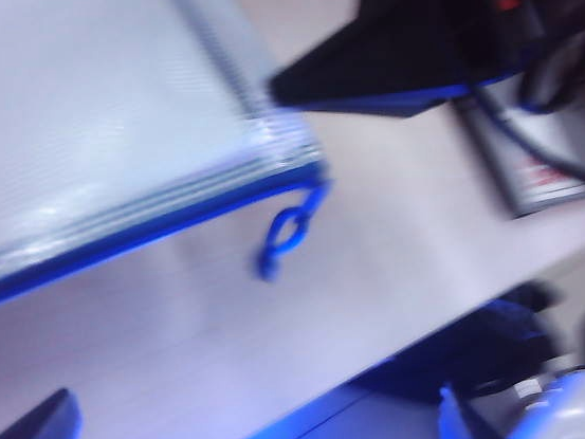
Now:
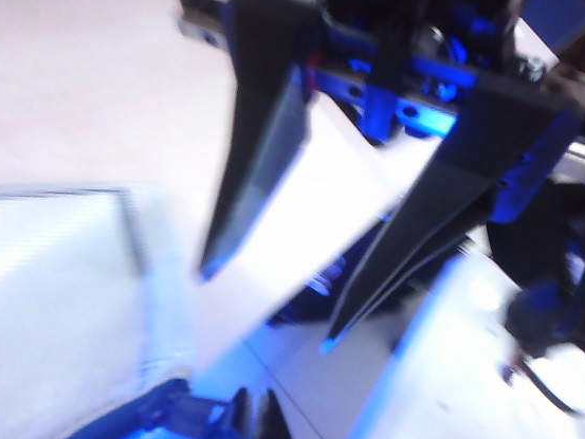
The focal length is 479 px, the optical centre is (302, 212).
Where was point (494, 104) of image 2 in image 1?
moved
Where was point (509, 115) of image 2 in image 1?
moved
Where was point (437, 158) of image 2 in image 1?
moved
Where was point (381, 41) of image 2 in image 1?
moved
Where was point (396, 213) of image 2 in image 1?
moved
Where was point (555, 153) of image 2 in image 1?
moved
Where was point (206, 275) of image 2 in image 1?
moved
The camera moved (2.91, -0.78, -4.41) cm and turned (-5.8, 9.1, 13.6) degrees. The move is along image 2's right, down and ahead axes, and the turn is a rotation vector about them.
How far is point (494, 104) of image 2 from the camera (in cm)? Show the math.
In image 1: it moved, so can't triangulate
Depth by eye ≈ 12.1 cm
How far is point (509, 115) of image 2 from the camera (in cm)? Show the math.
In image 1: it moved, so can't triangulate
Depth by eye ≈ 12.0 cm
